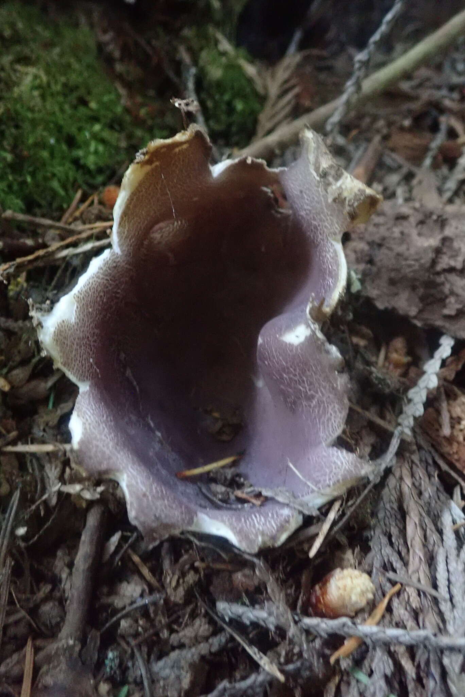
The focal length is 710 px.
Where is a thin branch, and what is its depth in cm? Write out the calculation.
Pixel: (83, 574)
Edges: (71, 638), (99, 503)
Size in the image = sqrt((99 - 71)**2 + (638 - 503)**2) = 138 px
True size ~ 2.3 cm
Depth = focal length * true size / size in the image = 710 * 2.3 / 138 = 11.8 cm
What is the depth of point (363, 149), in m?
0.17
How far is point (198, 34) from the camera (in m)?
0.17
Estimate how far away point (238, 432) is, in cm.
13.9
